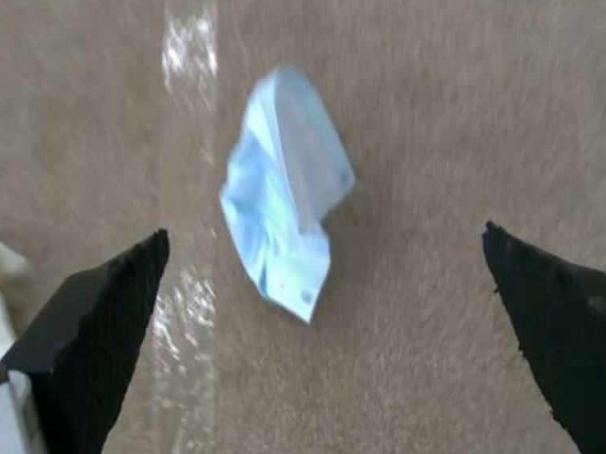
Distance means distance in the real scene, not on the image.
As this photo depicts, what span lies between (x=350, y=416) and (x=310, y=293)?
0.061 meters

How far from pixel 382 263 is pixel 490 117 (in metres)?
0.108

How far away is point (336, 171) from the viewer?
23.4cm

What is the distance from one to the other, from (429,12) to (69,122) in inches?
10.25

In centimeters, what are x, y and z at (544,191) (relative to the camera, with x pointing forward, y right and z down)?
(25.5, 15.6, -1.7)

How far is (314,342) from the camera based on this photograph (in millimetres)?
235

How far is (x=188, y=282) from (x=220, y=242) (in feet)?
0.091

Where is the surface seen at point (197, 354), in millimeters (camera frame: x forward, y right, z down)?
(233, -64, 58)

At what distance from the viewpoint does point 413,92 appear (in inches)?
10.66

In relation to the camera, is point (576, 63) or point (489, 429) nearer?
point (489, 429)

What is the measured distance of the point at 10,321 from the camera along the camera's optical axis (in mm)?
238

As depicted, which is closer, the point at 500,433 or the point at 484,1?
the point at 500,433

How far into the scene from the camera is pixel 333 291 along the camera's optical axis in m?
0.242

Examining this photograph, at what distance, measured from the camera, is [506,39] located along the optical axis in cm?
28.0

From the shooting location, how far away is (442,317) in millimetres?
238

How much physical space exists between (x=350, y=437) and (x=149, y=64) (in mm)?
231

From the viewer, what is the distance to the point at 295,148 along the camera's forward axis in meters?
0.215

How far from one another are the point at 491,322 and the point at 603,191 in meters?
0.102

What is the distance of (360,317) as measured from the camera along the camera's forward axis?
0.238 meters

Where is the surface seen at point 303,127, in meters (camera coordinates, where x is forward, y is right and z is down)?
(0.221, 0.000, -0.042)
